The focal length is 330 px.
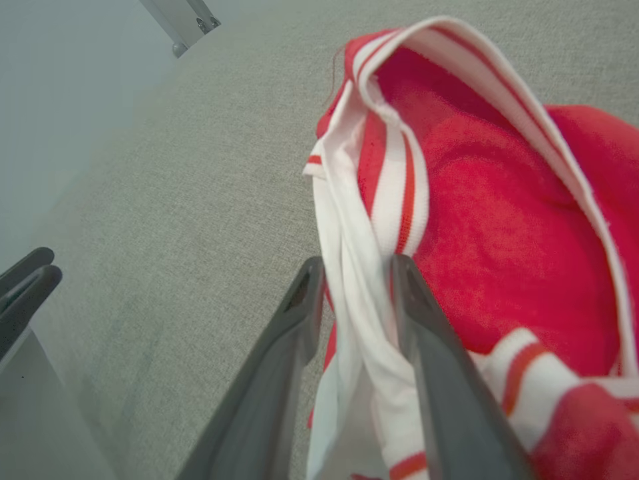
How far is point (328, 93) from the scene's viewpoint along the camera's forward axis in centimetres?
25.3

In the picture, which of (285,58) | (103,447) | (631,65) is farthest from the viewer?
(285,58)

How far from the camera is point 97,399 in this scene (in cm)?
23.6

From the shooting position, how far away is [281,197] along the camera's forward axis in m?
0.221

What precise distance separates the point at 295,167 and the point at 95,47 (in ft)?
2.685

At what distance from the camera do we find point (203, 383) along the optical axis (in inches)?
7.45

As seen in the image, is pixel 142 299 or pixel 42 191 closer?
pixel 142 299

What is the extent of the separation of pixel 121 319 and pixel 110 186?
0.549ft

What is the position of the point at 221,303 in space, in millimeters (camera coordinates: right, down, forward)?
(-60, 39, 206)

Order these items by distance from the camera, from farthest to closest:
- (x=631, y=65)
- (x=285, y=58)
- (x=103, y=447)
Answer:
(x=285, y=58) → (x=103, y=447) → (x=631, y=65)

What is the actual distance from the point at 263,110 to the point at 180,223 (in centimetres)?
11.7

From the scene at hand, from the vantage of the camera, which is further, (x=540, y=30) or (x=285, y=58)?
(x=285, y=58)

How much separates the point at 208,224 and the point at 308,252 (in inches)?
3.70

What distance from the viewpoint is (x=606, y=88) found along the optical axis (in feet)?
0.508

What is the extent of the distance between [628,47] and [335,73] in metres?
0.190

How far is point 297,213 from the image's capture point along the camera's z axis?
0.208m

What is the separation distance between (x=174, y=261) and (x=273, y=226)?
8.7 cm

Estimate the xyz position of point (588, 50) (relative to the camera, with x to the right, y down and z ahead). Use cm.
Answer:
(15.3, -10.8, 16.9)

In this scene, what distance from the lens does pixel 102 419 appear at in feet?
0.743

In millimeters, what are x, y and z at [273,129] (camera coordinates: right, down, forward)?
(-36, -88, 262)

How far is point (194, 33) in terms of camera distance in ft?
2.980

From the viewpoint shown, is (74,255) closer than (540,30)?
No

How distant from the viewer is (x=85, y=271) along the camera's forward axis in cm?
30.4
